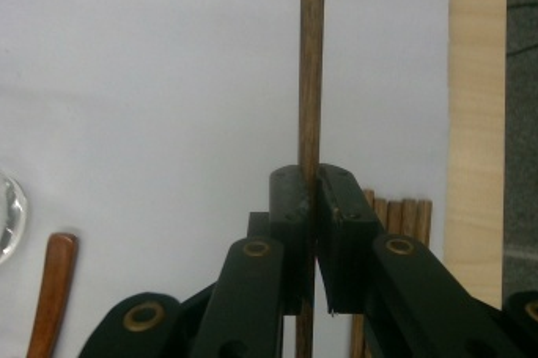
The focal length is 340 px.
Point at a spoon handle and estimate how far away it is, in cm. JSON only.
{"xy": [62, 242], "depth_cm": 19.1}
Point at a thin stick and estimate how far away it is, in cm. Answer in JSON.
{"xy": [312, 63], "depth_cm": 8.1}
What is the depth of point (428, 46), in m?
0.212
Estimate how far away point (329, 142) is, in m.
0.203
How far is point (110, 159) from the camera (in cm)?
20.8
